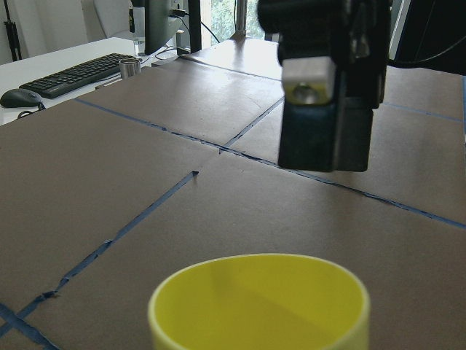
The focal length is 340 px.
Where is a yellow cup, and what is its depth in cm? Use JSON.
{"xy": [256, 302], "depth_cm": 15.3}
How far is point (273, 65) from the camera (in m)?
1.035
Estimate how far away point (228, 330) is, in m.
0.151
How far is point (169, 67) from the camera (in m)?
0.982
